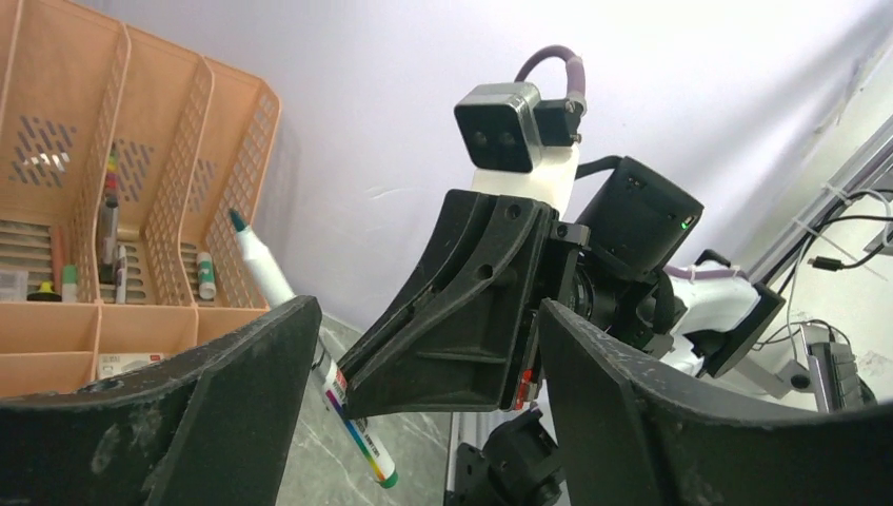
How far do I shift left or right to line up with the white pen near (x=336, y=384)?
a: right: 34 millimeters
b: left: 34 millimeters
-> b
